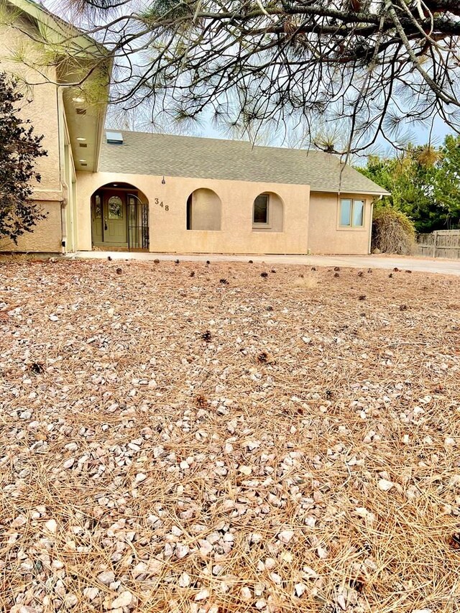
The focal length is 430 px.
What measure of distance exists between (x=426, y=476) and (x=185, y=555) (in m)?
1.21

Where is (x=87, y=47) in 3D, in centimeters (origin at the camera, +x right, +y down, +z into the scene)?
(-128, -232, 390)

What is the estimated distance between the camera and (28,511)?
6.10ft

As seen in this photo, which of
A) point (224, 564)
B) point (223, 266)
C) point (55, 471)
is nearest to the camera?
point (224, 564)

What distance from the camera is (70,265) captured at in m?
6.86

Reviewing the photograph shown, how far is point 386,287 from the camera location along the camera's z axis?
638 cm

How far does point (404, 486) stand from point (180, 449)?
1106mm

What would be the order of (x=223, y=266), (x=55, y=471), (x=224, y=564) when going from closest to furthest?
1. (x=224, y=564)
2. (x=55, y=471)
3. (x=223, y=266)

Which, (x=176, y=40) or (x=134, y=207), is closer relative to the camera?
(x=176, y=40)

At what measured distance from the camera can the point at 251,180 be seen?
16.8 meters

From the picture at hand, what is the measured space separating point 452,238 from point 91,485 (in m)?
22.7

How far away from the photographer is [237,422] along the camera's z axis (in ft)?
8.14

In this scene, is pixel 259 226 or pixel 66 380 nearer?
pixel 66 380

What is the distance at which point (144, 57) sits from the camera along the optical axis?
14.0ft

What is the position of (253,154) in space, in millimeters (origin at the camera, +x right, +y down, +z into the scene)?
(1038, -6772, 19297)

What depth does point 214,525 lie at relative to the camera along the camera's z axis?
1.82m

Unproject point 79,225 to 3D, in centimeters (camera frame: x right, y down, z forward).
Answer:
(-506, -273, 1460)

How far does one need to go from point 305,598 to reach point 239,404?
1.21 metres

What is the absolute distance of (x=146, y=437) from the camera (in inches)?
92.0

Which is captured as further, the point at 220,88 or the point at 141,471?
the point at 220,88

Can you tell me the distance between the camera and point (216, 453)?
2.24m

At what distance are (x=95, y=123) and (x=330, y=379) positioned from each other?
9083mm

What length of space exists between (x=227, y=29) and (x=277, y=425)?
3438 millimetres
